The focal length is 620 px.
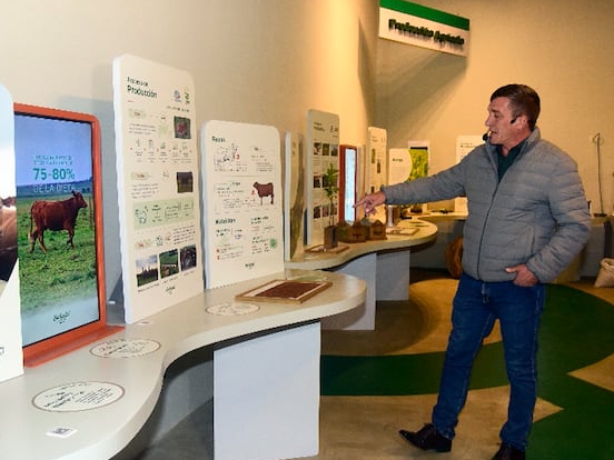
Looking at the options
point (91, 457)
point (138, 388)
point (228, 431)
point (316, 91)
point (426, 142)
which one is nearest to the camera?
point (91, 457)

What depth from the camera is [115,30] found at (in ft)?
7.88

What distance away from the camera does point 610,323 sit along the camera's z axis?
527 centimetres

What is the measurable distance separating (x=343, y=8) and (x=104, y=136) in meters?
3.93

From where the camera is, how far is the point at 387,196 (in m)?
3.16

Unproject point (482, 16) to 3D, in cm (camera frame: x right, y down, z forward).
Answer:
(225, -275, 784)

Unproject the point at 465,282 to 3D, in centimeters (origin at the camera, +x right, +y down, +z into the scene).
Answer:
(72, 24, 282)

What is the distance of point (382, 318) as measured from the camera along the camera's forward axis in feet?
17.4

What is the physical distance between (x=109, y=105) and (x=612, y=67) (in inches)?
276

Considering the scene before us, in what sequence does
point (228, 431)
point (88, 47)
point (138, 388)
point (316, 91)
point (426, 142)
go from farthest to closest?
point (426, 142) > point (316, 91) > point (228, 431) > point (88, 47) > point (138, 388)

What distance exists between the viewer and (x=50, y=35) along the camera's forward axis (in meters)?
2.06

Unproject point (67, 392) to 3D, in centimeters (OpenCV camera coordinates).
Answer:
(-54, 37, 142)

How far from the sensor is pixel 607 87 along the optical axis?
7.59 meters

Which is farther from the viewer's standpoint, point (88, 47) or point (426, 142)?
point (426, 142)

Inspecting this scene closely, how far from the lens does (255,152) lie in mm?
2764

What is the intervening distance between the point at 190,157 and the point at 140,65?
43cm

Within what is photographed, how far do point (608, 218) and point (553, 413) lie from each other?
452 centimetres

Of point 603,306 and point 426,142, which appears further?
point 426,142

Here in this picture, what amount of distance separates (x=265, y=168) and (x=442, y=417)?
142 centimetres

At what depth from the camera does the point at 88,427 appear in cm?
124

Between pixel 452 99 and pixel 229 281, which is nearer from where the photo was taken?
pixel 229 281

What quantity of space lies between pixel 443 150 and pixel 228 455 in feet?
20.2

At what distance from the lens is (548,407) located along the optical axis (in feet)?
11.5
